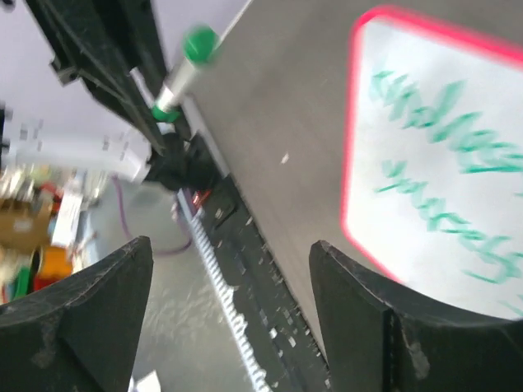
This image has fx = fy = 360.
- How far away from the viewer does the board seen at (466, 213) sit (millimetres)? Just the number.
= 262
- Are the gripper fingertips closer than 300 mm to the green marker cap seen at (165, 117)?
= yes
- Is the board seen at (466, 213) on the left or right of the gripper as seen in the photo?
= right
